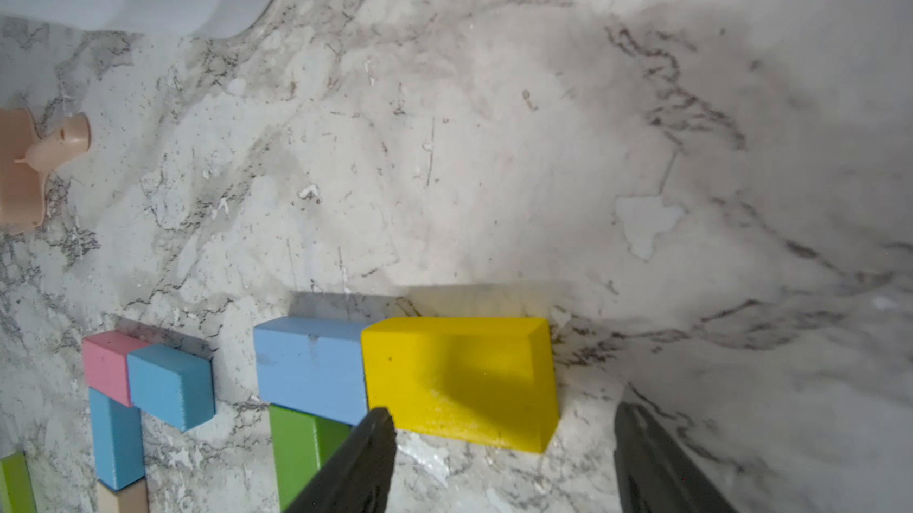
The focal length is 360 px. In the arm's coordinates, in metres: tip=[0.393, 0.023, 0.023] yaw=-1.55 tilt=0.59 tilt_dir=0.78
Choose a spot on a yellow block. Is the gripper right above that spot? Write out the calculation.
Yellow block: pixel (461, 379)
Where the gripper would land: (501, 427)
Offset right in the picture ≈ -0.012 m
Offset up in the picture ≈ 0.010 m
Picture right, in the arm's axes = (cos(yaw), sin(yaw)) = (cos(-1.55), sin(-1.55)) = (0.021, -1.000)
Picture up, in the arm's axes = (-sin(yaw), cos(yaw)) = (1.000, 0.021)
Move = offset right × picture right + offset up × picture up = -0.012 × (0.021, -1.000) + 0.010 × (1.000, 0.021) = (0.010, 0.012) m
Goal = tip + move = (0.393, 0.023) + (0.010, 0.012) = (0.403, 0.035) m
Length of the move = √(0.010² + 0.012²) = 0.016 m
Lined up (within 0.02 m)? 0.016 < 0.02, so yes
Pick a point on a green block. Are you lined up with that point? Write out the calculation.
Green block: pixel (297, 450)
Where the gripper would land: (501, 427)
Offset right in the picture ≈ -0.088 m
Offset up in the picture ≈ -0.033 m
Picture right, in the arm's axes = (cos(yaw), sin(yaw)) = (cos(-1.55), sin(-1.55)) = (0.021, -1.000)
Picture up, in the arm's axes = (-sin(yaw), cos(yaw)) = (1.000, 0.021)
Move = offset right × picture right + offset up × picture up = -0.088 × (0.021, -1.000) + (-0.033) × (1.000, 0.021) = (-0.035, 0.087) m
Goal = tip + move = (0.393, 0.023) + (-0.035, 0.087) = (0.358, 0.110) m
Length of the move = √((-0.035)² + 0.087²) = 0.094 m
Lined up (within 0.02 m)? 0.094 ≥ 0.02, so no
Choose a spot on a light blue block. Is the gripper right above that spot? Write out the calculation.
Light blue block: pixel (311, 365)
Where the gripper would land: (501, 427)
Offset right in the picture ≈ -0.077 m
Offset up in the picture ≈ 0.001 m
Picture right, in the arm's axes = (cos(yaw), sin(yaw)) = (cos(-1.55), sin(-1.55)) = (0.021, -1.000)
Picture up, in the arm's axes = (-sin(yaw), cos(yaw)) = (1.000, 0.021)
Move = offset right × picture right + offset up × picture up = -0.077 × (0.021, -1.000) + 0.001 × (1.000, 0.021) = (-0.001, 0.077) m
Goal = tip + move = (0.393, 0.023) + (-0.001, 0.077) = (0.392, 0.100) m
Length of the move = √((-0.001)² + 0.077²) = 0.077 m
Lined up (within 0.02 m)? 0.077 ≥ 0.02, so no
